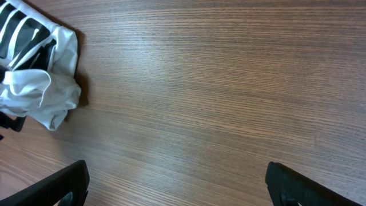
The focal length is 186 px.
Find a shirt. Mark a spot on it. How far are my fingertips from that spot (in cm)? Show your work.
Where the fingertips would meet: at (181, 170), depth ≈ 9.5 cm
Shirt: at (40, 92), depth ≈ 29.3 cm
Forward = object depth - fingertip depth = 29.3 - 9.5 = 19.8 cm
Right of the fingertips ≈ -22.5 cm
Down from the fingertips ≈ -5.1 cm
Total distance = √(forward² + right² + down²) = √(19.8² + (-22.5)² + (-5.1)²) = 30.4 cm
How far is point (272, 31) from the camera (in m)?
0.202
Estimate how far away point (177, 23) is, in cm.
23.7
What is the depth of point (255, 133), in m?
0.232
